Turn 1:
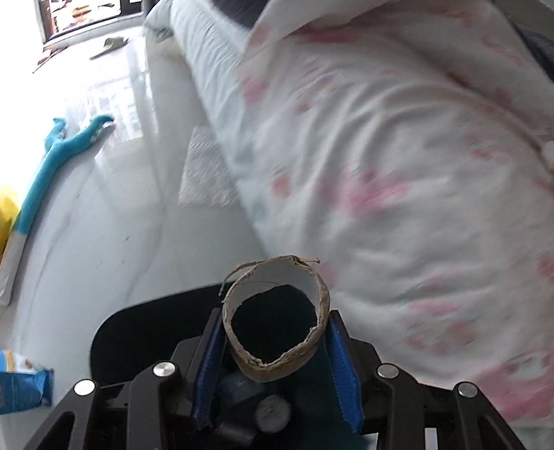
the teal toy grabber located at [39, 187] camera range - 551 mm
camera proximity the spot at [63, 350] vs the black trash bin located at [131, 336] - the black trash bin located at [131, 336]
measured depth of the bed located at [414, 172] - 165 mm
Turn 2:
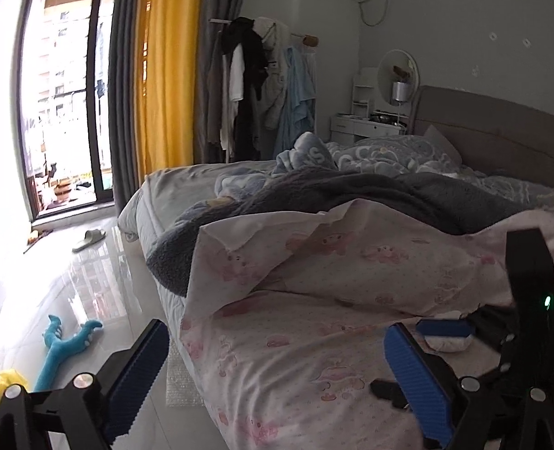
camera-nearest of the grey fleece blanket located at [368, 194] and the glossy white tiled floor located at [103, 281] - the grey fleece blanket
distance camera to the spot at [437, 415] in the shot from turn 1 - 57 mm
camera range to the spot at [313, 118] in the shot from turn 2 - 2083 mm
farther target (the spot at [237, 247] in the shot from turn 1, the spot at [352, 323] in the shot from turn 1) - the spot at [237, 247] in the shot from turn 1
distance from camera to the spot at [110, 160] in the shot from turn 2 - 1557 mm
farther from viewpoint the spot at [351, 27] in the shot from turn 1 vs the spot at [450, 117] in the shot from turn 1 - the spot at [351, 27] in the shot from turn 1
